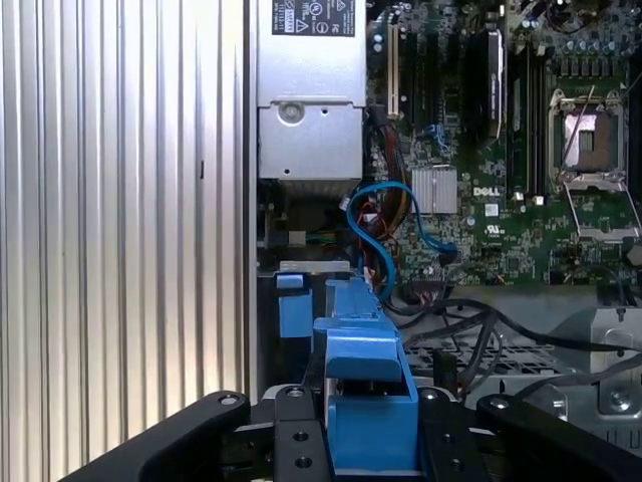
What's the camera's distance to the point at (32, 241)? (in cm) 39.1 cm
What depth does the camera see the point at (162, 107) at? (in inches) 15.6 in
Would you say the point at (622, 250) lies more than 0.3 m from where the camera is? Yes
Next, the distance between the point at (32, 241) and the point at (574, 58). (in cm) 56.7 cm
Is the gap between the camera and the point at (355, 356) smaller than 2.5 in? No
